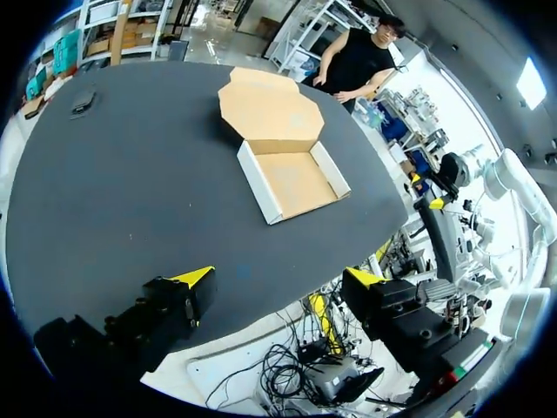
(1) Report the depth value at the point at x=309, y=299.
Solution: 102.6 cm
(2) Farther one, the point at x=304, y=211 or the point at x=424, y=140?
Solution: the point at x=424, y=140
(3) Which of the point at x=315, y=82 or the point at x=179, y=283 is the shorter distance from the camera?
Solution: the point at x=179, y=283
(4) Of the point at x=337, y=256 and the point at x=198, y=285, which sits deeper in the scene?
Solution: the point at x=337, y=256
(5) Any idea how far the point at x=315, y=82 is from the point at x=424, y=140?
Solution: 347.8 cm
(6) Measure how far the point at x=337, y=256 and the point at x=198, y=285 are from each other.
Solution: 29.4 cm
